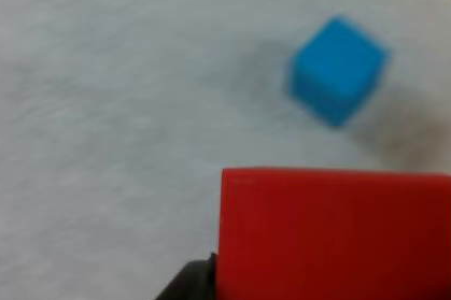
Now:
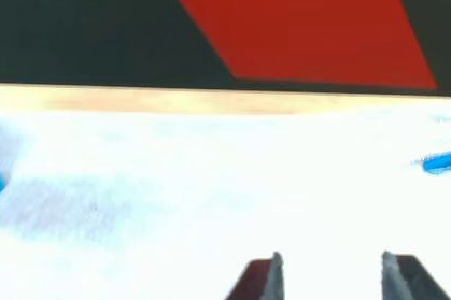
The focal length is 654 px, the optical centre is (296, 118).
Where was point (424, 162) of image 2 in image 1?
out of view
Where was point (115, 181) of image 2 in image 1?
out of view
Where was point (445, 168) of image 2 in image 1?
out of view
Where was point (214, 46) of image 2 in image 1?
out of view
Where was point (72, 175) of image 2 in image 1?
out of view
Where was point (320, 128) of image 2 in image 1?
out of view
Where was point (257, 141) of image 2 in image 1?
out of view
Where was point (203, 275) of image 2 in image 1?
out of view
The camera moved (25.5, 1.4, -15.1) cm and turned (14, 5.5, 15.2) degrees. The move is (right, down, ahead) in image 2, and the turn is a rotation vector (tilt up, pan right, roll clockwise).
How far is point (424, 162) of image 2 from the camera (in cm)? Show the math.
In image 1: out of view, so can't triangulate
Estimated depth ≈ 55.3 cm
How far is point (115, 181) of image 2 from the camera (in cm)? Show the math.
In image 1: out of view, so can't triangulate
Estimated depth ≈ 54.5 cm
